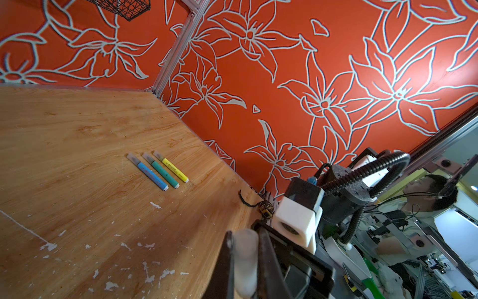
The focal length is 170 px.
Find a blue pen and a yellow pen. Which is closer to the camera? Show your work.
Blue pen: at (132, 157), depth ~ 45.6 cm
Yellow pen: at (156, 154), depth ~ 52.3 cm
Comparison: 45.6 < 52.3
Closer: blue pen
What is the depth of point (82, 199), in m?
0.32
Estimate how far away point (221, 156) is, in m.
0.86
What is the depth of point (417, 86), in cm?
59.4
